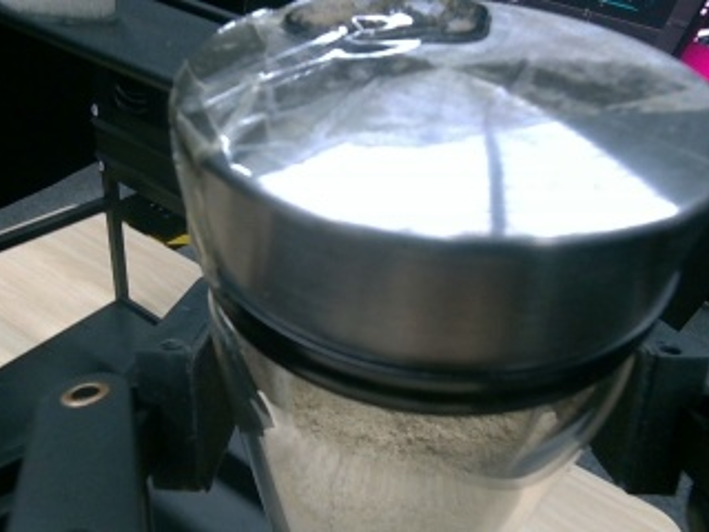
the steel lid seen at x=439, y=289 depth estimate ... 0.045 m.
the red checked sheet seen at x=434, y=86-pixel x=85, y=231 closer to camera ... No red checked sheet visible.
